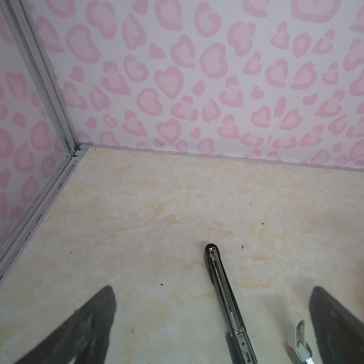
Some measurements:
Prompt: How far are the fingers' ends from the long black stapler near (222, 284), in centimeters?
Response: 28.9 cm.

